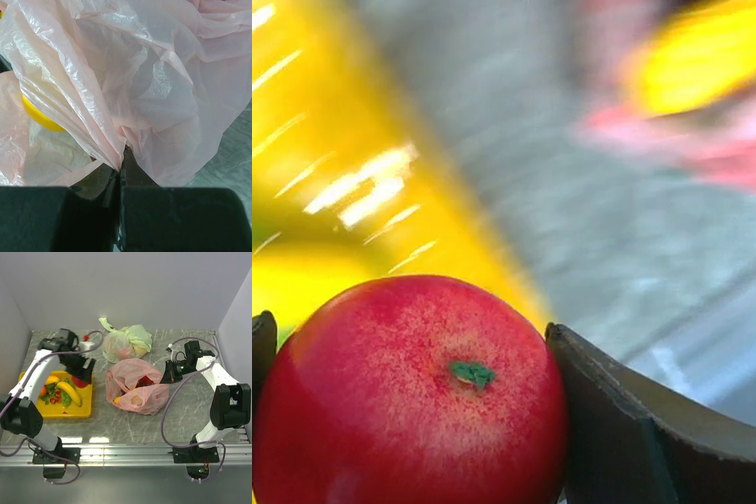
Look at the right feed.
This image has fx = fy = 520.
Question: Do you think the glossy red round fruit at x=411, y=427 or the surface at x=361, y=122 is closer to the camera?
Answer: the glossy red round fruit at x=411, y=427

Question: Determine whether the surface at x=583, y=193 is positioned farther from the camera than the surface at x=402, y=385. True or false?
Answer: true

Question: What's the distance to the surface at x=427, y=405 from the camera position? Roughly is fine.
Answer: about 0.10 metres

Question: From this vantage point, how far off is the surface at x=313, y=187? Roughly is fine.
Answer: about 0.27 metres

